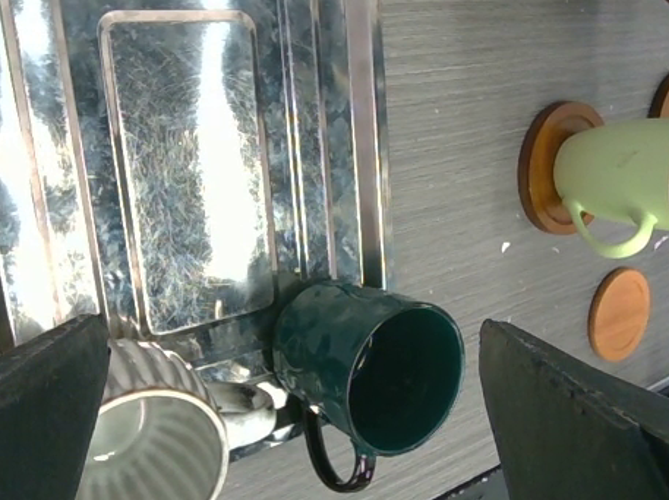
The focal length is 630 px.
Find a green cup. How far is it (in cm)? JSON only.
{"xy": [407, 354], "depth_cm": 40.2}
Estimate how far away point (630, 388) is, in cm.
9.8
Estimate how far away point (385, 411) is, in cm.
38.1
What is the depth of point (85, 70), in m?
0.318
